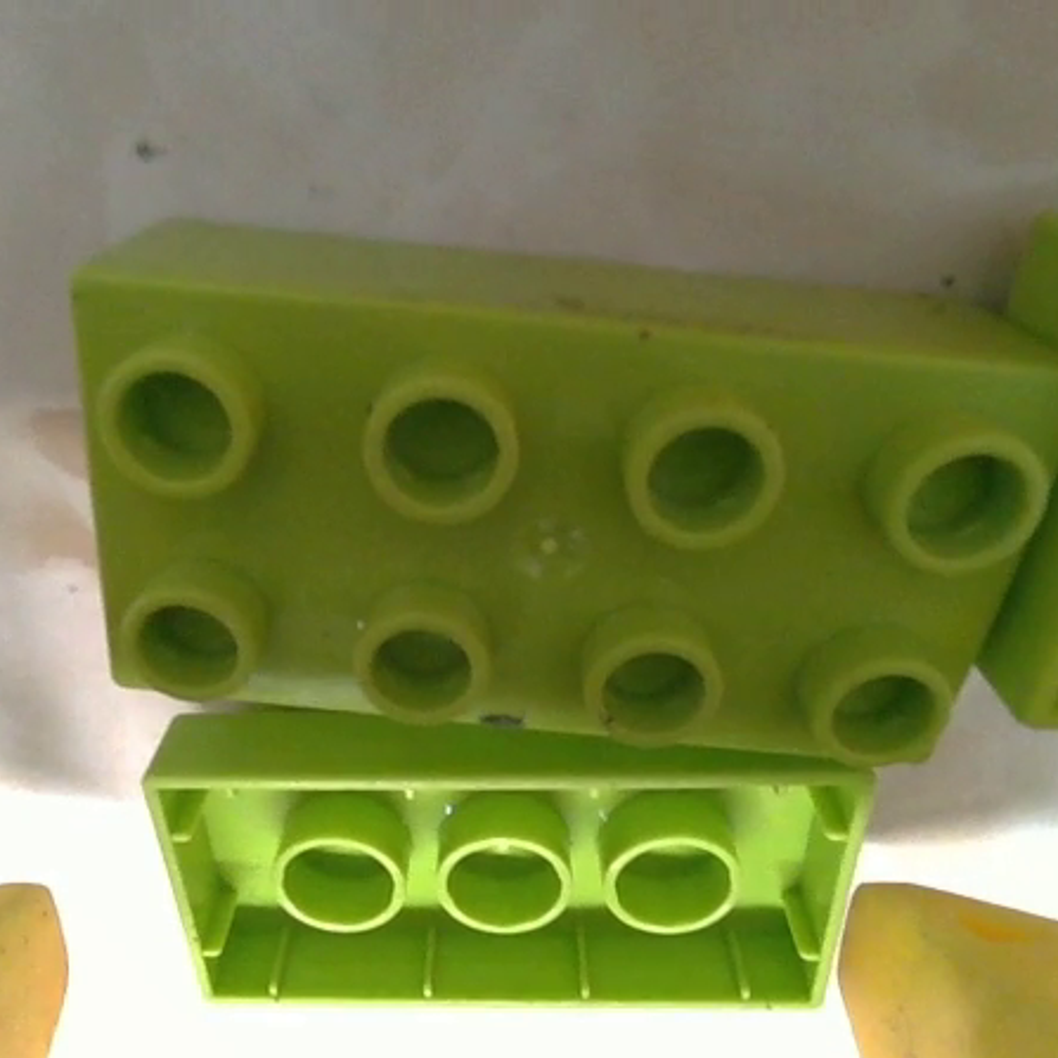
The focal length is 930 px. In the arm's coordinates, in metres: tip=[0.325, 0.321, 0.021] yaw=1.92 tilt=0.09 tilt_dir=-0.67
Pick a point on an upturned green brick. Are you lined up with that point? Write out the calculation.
Upturned green brick: at (510, 884)
Going straight down, the gripper lands at: (454, 929)
Error right in the picture ≈ 0.005 m
Error up in the picture ≈ 0.005 m
Picture right, in the arm's axes = (cos(yaw), sin(yaw)) = (cos(1.92), sin(1.92)) = (-0.342, 0.940)
Picture up, in the arm's axes = (-sin(yaw), cos(yaw)) = (-0.940, -0.342)
Move = error right * picture right + error up * picture up = 0.005 * (-0.342, 0.940) + 0.005 * (-0.940, -0.342) = (-0.006, 0.003) m
Target = tip + move = (0.325, 0.321) + (-0.006, 0.003) = (0.319, 0.324) m
Distance to move = sqrt((-0.006)^2 + 0.003^2) = 0.007 m
Lined up (within 0.02 m)? 0.007 < 0.02, so yes
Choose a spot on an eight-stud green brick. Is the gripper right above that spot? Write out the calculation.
Eight-stud green brick: at (566, 569)
Going straight down, the gripper lands at: (454, 929)
Error right in the picture ≈ 0.008 m
Error up in the picture ≈ 0.046 m
Picture right, in the arm's axes = (cos(yaw), sin(yaw)) = (cos(1.92), sin(1.92)) = (-0.342, 0.940)
Picture up, in the arm's axes = (-sin(yaw), cos(yaw)) = (-0.940, -0.342)
Move = error right * picture right + error up * picture up = 0.008 * (-0.342, 0.940) + 0.046 * (-0.940, -0.342) = (-0.046, -0.008) m
Target = tip + move = (0.325, 0.321) + (-0.046, -0.008) = (0.279, 0.313) m
Distance to move = sqrt((-0.046)^2 + (-0.008)^2) = 0.047 m
Lined up (within 0.02 m)? 0.047 >= 0.02, so no
